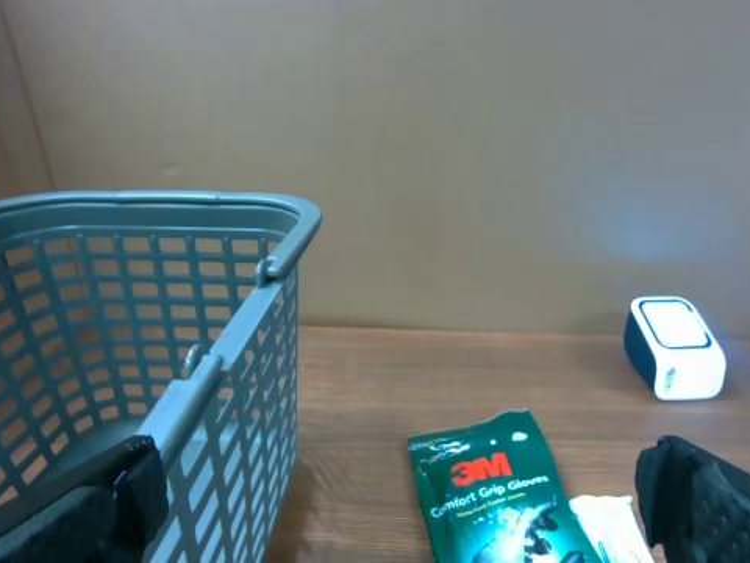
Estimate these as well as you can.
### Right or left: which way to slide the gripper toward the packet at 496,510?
right

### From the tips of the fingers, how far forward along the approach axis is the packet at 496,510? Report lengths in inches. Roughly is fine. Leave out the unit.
9

